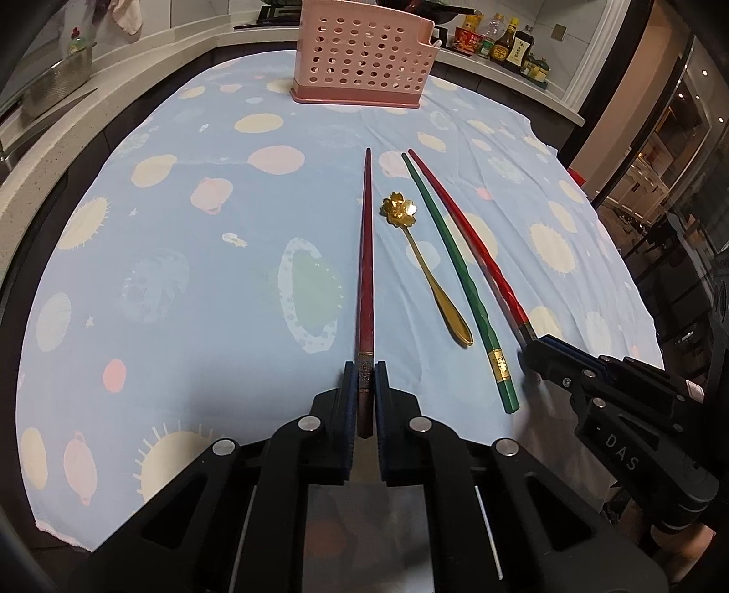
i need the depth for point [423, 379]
5.5in or so.

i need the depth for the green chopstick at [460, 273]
7.2in or so.

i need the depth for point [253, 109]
10.2in or so.

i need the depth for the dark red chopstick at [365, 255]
6.8in or so.

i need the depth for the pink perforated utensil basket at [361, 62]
10.2in or so.

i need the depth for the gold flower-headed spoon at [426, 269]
7.1in or so.

